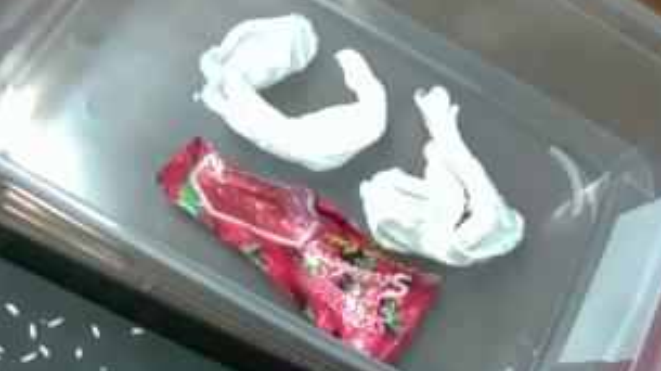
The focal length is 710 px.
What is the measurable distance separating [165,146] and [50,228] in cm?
6.3

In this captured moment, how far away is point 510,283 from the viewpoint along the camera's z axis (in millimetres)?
343

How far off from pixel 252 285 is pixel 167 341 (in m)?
0.044

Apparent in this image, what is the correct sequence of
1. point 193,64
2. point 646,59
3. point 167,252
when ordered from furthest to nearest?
point 193,64 → point 646,59 → point 167,252

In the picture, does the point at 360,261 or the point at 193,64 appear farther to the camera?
the point at 193,64

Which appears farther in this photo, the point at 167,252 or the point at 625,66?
the point at 625,66

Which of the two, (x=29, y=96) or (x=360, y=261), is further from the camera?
(x=29, y=96)

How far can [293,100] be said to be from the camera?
0.359m

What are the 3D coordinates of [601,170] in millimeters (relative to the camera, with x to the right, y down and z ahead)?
(146, -8, 367)

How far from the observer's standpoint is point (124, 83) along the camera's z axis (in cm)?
35.6

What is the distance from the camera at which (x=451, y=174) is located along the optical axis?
33.7 cm

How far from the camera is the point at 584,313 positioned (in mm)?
315

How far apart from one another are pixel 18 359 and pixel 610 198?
292mm

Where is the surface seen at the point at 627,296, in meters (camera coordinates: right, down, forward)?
(0.123, 0.046, 0.278)

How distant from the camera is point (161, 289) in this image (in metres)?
0.318

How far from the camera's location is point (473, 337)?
1.087 ft

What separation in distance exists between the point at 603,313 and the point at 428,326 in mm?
83

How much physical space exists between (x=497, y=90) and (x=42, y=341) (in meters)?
0.251

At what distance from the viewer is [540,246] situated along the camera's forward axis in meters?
0.352

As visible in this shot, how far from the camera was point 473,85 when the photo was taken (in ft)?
1.230

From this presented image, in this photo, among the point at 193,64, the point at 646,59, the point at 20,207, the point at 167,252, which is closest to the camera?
the point at 167,252

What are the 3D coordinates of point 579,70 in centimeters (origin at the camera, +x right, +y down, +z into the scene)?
(12.1, -5.6, 33.5)

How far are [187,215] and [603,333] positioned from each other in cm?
19.3
